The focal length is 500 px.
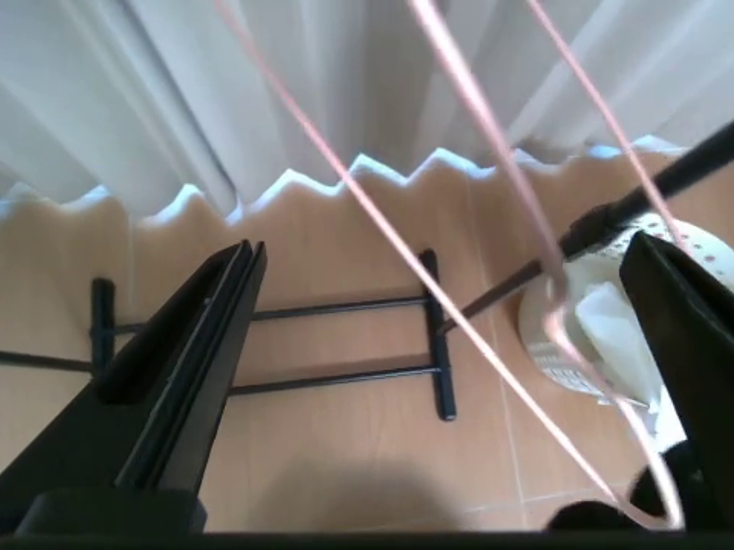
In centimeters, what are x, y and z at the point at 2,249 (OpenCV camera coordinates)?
(-81.6, -5.7, 119.2)

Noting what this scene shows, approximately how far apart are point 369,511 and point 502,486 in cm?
30.1

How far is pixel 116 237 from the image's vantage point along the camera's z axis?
47.54 inches

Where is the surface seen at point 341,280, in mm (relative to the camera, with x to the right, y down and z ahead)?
(-56, 12, 1204)

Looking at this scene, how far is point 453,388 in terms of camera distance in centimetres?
112.4

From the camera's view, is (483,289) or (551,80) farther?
(483,289)

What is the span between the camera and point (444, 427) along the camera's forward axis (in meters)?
1.131

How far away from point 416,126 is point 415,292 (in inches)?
15.83

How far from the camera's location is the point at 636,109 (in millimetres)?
1076

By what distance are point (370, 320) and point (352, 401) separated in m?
0.189

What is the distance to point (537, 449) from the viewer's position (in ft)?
3.695

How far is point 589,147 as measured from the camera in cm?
127.7

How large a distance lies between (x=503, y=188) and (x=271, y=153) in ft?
1.941

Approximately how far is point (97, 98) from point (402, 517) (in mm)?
982

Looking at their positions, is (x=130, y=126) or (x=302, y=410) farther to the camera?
(x=302, y=410)

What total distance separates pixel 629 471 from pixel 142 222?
1.276 meters

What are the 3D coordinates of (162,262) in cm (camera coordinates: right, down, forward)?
(-46.6, -3.0, 119.7)

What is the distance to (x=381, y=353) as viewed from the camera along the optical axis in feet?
3.824

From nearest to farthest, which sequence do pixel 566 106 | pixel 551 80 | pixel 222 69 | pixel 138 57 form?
pixel 138 57
pixel 222 69
pixel 551 80
pixel 566 106

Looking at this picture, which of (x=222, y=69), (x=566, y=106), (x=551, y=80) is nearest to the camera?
(x=222, y=69)

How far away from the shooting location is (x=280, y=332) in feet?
3.837

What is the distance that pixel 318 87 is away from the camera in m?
0.811
